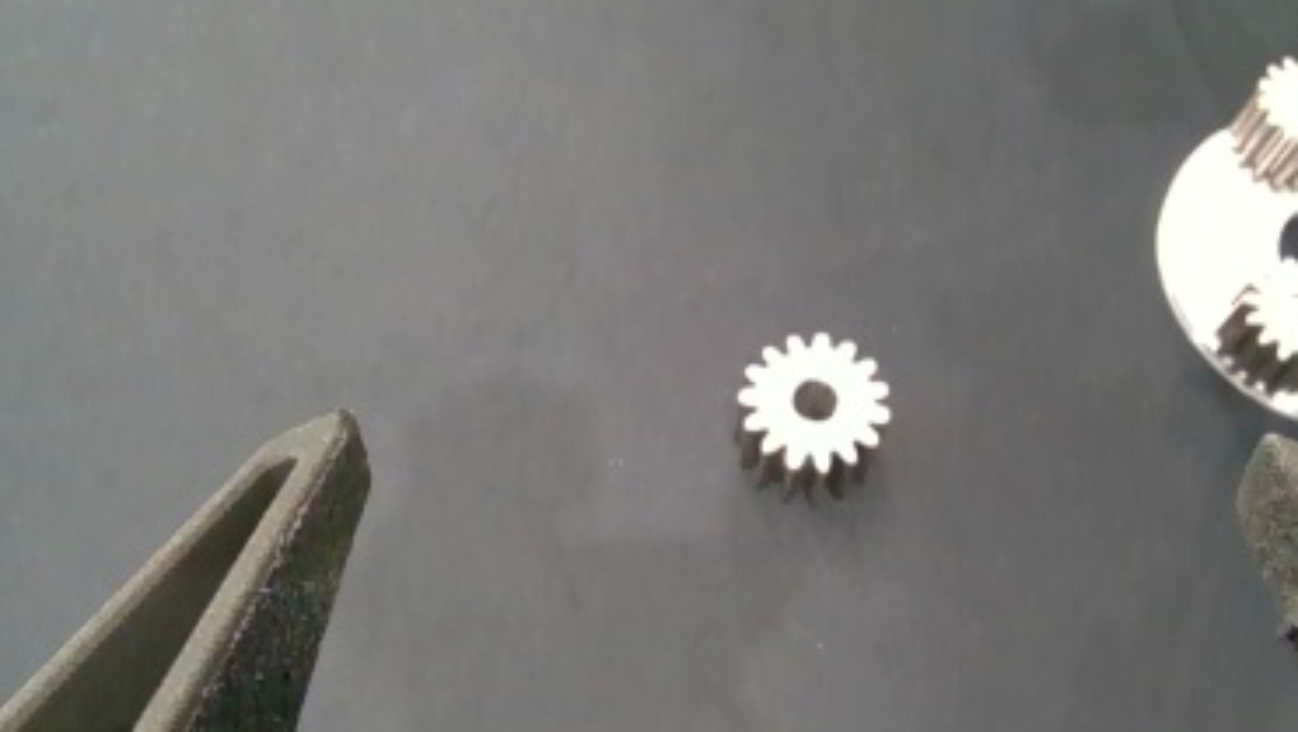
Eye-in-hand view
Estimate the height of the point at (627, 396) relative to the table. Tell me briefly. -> Measured up from the table, the point at (627, 396) is at 0.0 centimeters.
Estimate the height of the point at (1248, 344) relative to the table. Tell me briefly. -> Relative to the table, the height of the point at (1248, 344) is 1.8 centimeters.
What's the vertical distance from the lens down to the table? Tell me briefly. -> The camera is 37.2 centimeters above the table.
